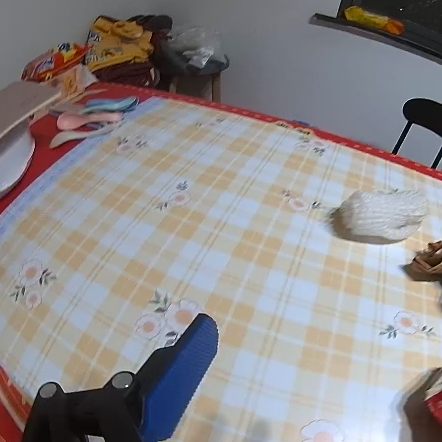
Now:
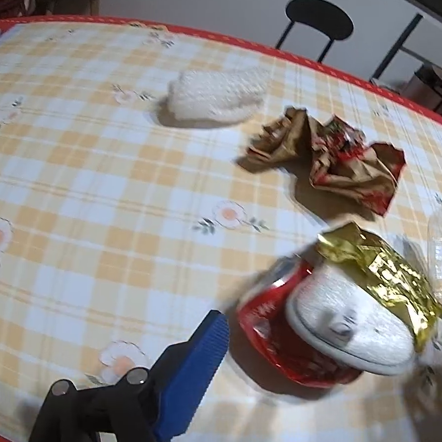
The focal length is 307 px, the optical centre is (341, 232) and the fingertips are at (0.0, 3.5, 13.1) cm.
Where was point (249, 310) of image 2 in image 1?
[437, 401]
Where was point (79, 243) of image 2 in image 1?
[279, 336]
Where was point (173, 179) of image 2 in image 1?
[358, 289]
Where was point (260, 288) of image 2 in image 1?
out of view
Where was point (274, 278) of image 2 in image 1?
out of view
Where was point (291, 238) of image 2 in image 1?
out of view
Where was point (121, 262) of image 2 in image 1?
[321, 356]
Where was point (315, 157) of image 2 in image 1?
out of view
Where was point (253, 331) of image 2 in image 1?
[440, 416]
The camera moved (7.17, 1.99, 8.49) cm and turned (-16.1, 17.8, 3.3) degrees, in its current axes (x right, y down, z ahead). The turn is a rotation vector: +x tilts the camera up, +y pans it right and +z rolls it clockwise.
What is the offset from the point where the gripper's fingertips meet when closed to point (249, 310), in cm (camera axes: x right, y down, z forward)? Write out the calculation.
Same point in image 1: (437, 401)
Lens distortion: too large to triangulate
Depth ≈ 18.6 cm
Right of the camera ≈ -5.9 cm
Down from the camera ≈ 5.0 cm
Offset = (right, down, depth) - fingertips = (-5.9, 5.0, 18.6) - (0.0, 3.5, 13.1) = (-5.9, 1.5, 5.5) cm
Between the fingers? no
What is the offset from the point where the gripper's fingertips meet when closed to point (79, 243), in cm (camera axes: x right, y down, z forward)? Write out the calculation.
Same point in image 1: (279, 336)
Lens distortion: too large to triangulate
Depth ≈ 18.0 cm
Right of the camera ≈ -21.3 cm
Down from the camera ≈ 0.9 cm
Offset = (right, down, depth) - fingertips = (-21.3, 0.9, 18.0) - (0.0, 3.5, 13.1) = (-21.3, -2.6, 4.9) cm
Between the fingers? no
